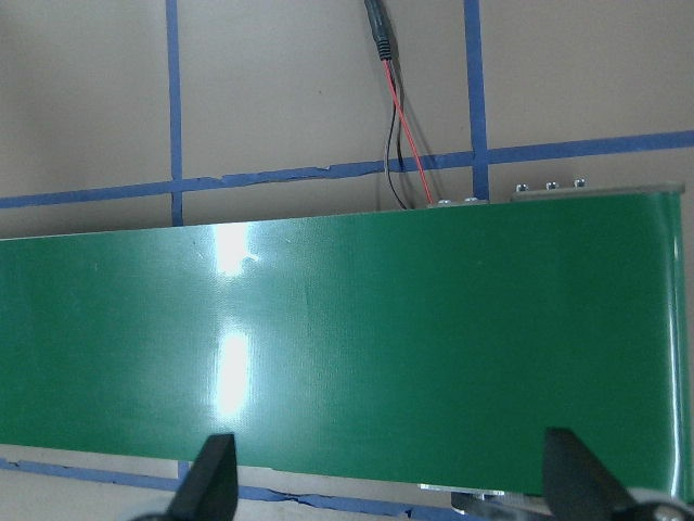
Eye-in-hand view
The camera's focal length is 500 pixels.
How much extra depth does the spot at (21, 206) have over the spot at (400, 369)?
6.9 inches

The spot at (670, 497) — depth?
9.4 inches

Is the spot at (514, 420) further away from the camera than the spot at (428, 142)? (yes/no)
no

